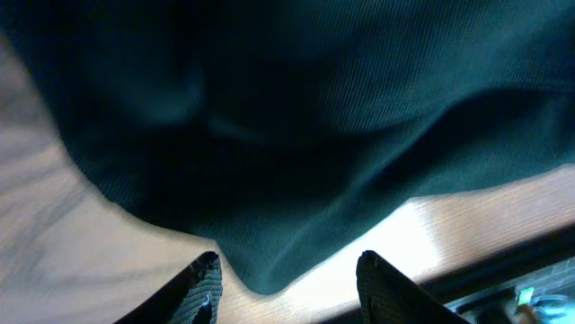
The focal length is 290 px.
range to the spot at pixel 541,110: 12.5 cm
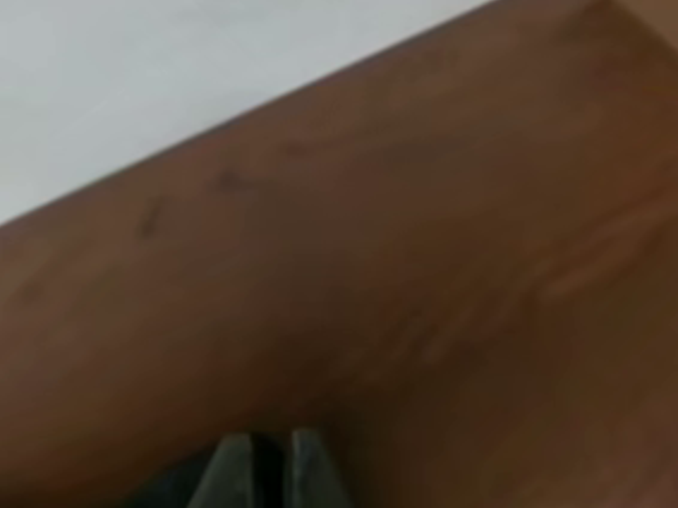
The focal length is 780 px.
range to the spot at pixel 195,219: 76.7 cm
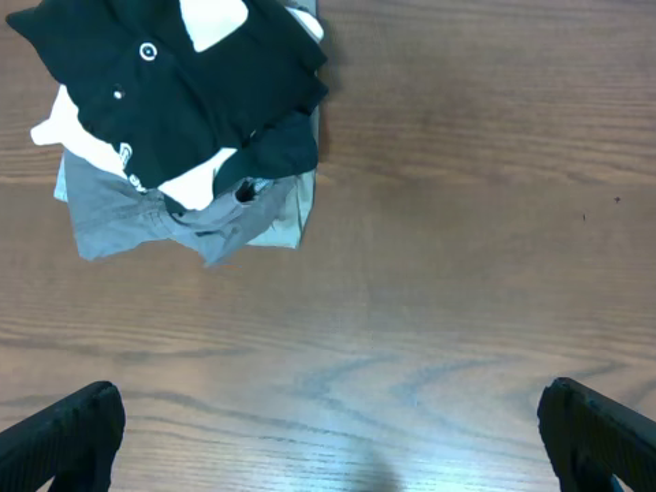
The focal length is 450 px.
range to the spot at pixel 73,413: 7.8 cm
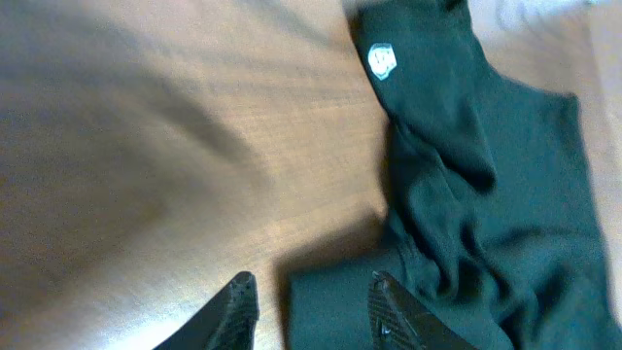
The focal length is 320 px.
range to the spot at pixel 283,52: 17.0 cm
